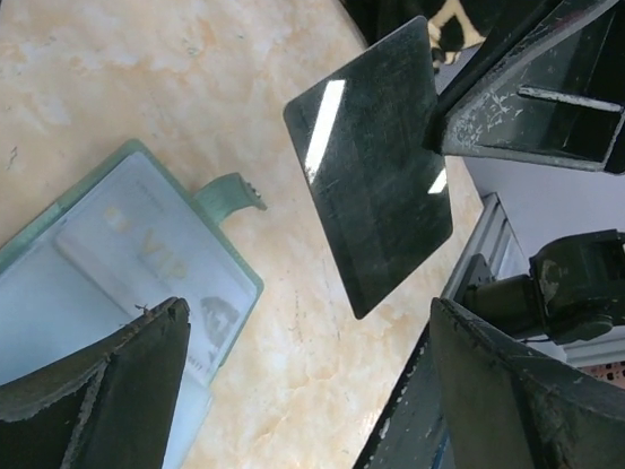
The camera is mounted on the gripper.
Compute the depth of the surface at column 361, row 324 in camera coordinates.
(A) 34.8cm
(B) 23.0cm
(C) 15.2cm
(A) 34.8cm

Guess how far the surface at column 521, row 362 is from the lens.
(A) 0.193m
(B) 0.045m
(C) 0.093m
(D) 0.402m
(C) 0.093m

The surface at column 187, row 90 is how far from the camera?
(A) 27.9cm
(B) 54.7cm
(A) 27.9cm

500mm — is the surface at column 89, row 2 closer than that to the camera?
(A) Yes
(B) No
(A) Yes

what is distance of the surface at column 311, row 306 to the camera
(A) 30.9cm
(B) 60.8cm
(A) 30.9cm

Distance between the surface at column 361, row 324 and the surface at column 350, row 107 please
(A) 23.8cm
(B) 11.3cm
(A) 23.8cm

